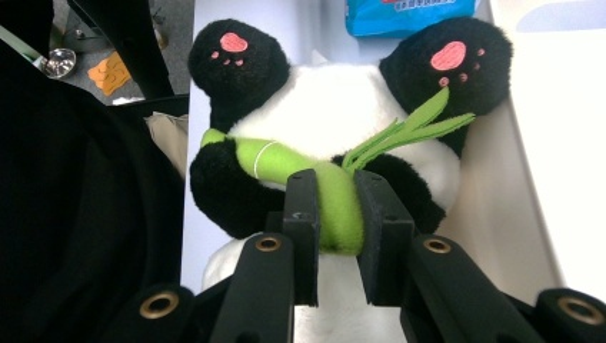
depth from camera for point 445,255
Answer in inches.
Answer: 2.6
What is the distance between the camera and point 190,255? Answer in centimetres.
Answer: 26.0
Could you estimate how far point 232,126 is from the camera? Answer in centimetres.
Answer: 16.7
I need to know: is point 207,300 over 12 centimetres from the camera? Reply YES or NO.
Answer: NO
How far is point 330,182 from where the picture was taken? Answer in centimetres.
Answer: 10.4
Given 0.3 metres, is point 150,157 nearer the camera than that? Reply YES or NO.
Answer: NO
